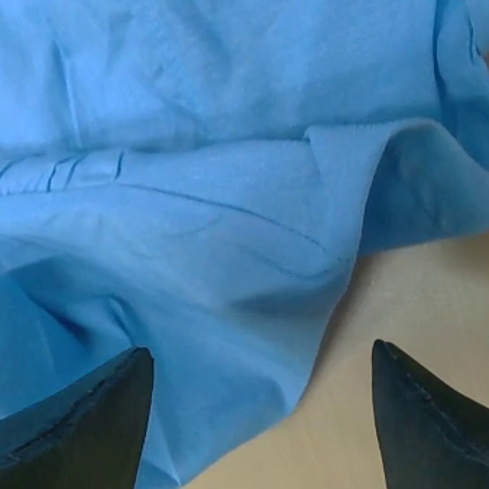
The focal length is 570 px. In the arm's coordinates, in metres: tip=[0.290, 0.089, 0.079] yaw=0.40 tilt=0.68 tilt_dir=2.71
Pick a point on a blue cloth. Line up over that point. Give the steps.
Blue cloth: pixel (96, 143)
Going straight down, the gripper lands at: (308, 316)
Error right in the image ≈ -0.089 m
Error up in the image ≈ 0.044 m
Image right, in the arm's axes = (cos(yaw), sin(yaw)) = (cos(0.40), sin(0.40)) = (0.921, 0.389)
Image up, in the arm's axes = (-sin(yaw), cos(yaw)) = (-0.389, 0.921)
Move = error right × image right + error up × image up = -0.089 × (0.921, 0.389) + 0.044 × (-0.389, 0.921) = (-0.099, 0.006) m
Goal = tip + move = (0.290, 0.089) + (-0.099, 0.006) = (0.191, 0.095) m
Length of the move = √((-0.099)² + 0.006²) = 0.099 m
Lined up already (within 0.02 m)? 0.099 ≥ 0.02, so no
